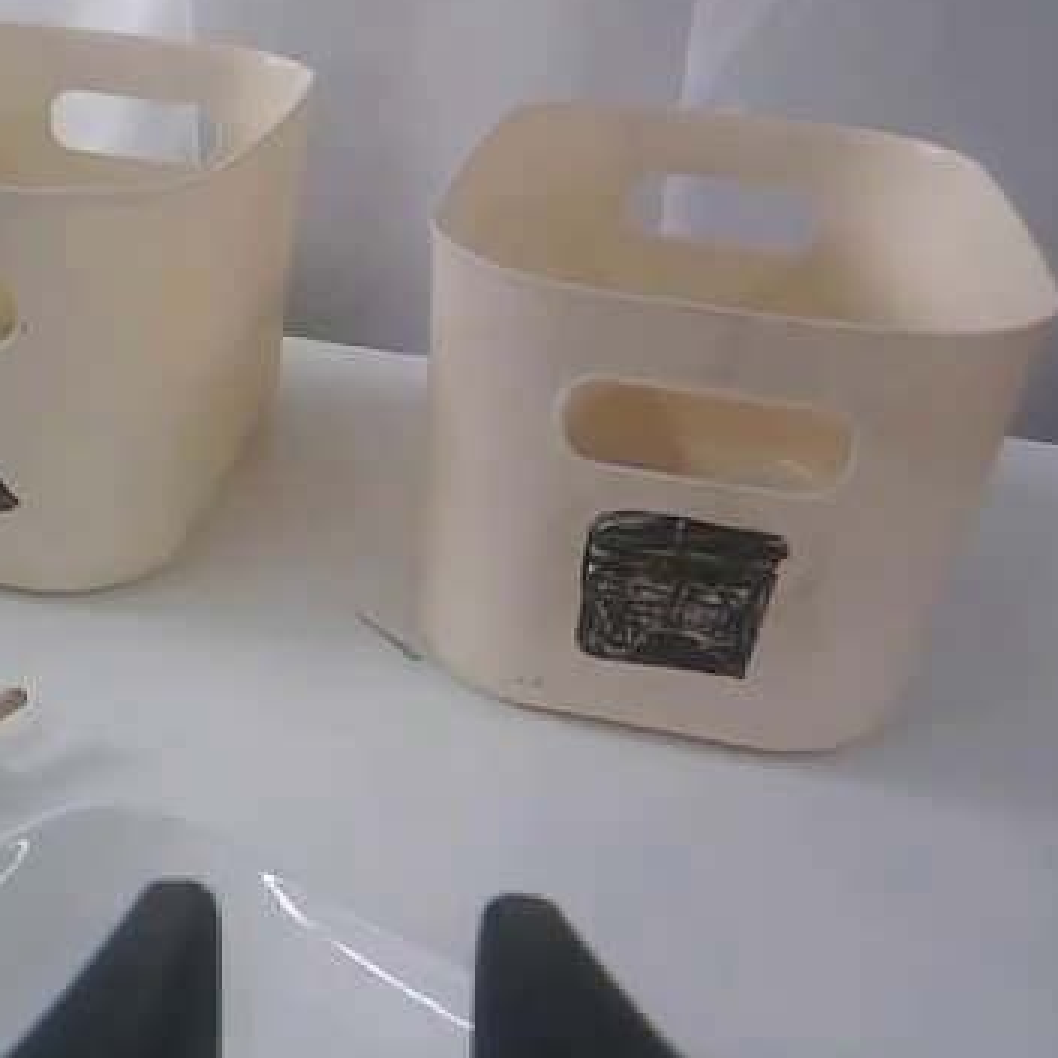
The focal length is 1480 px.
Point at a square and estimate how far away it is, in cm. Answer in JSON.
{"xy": [683, 596], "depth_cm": 40.1}
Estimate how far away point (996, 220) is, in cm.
44.0
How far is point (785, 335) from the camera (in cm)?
34.6
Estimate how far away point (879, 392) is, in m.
0.350
